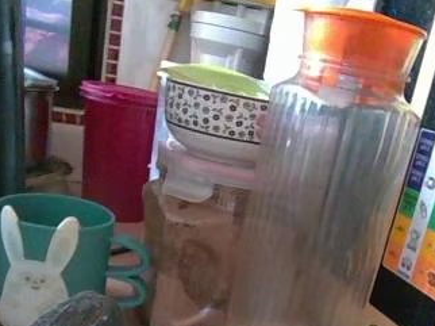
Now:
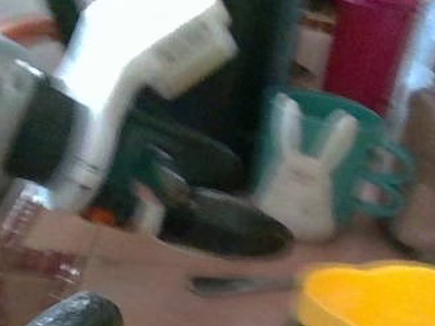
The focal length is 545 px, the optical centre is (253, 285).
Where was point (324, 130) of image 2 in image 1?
[47, 233]
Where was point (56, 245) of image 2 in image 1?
out of view
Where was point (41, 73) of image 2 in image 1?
out of view
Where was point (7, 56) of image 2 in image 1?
out of view
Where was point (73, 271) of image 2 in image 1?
out of view
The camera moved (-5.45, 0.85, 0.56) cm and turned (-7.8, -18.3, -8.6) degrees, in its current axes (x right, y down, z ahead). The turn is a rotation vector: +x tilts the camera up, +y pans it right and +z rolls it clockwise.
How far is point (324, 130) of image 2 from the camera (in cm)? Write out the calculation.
Same point in image 1: (47, 233)
Lens distortion: small
With the camera's turn undone = (47, 233) rotated by (7.8, 18.3, 8.6) degrees = (242, 145)
Shift in x = 242 - 324 = -82 px
Pixels from centre = 242 - 253 = -11 px
Depth = (focal length * move right - pixels from centre * move ahead) / shift = (545 * (-5.45) - (-11) * 0.56) / (-82) = (-2970.25 - (-6.16)) / (-82) = -2964.09 / (-82) = 36.1 cm
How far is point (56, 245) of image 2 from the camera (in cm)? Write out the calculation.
Same point in image 1: out of view, so can't triangulate
Depth ≈ 35.7 cm
